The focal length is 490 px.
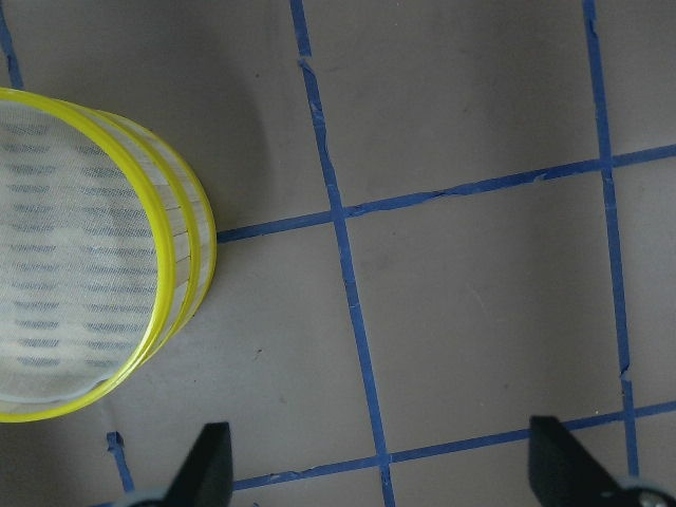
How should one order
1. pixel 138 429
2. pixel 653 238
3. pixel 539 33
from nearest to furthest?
pixel 539 33
pixel 653 238
pixel 138 429

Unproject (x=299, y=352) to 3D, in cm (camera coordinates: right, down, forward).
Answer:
(-3.7, 9.1, 45.1)

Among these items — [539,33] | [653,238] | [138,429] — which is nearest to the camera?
[539,33]

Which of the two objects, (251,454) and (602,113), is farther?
(251,454)

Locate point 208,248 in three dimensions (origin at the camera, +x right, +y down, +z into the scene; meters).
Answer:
(-0.110, -0.004, 0.410)

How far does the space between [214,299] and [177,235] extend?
4.64 inches

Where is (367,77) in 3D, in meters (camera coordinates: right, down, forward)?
(0.022, -0.147, 0.411)

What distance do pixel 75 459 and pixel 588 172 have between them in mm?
540

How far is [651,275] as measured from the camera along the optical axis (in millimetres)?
440

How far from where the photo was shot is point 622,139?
16.51 inches

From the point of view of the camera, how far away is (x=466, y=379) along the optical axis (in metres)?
0.456

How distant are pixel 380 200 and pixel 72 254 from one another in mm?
243

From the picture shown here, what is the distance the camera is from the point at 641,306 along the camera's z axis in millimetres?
446

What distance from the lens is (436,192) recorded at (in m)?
0.425

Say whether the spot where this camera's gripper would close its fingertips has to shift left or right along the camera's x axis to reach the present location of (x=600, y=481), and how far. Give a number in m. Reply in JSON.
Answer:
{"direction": "right", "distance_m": 0.047}

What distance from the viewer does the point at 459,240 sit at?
43.2cm

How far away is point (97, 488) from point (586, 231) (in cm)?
51.5

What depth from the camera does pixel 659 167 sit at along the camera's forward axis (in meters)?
0.424

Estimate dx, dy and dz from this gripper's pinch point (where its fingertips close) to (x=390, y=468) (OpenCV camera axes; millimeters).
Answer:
(36, 148, 311)

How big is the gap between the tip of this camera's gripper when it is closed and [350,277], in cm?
28.1

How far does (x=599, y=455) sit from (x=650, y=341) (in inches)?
4.75

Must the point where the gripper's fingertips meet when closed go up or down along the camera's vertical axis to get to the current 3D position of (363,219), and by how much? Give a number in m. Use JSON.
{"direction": "up", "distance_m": 0.088}

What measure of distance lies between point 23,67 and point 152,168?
180mm

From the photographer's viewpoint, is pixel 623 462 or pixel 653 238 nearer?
pixel 653 238

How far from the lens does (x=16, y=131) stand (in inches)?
13.05

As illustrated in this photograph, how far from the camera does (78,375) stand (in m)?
0.362

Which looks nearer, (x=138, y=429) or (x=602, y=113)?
(x=602, y=113)
